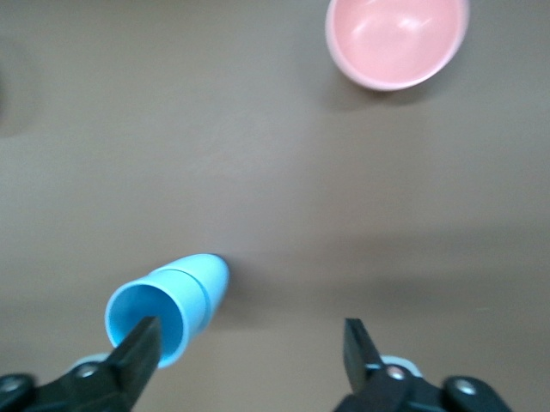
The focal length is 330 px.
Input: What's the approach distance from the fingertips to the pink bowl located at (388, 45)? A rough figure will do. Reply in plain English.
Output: 25 centimeters or so.
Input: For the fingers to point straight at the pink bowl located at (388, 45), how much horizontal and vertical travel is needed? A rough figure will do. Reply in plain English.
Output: Go 14 centimeters right and 22 centimeters up.
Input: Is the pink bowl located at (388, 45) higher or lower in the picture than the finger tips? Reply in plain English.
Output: In the picture, the pink bowl located at (388, 45) appears higher than the finger tips.
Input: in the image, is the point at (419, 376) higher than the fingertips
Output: No.
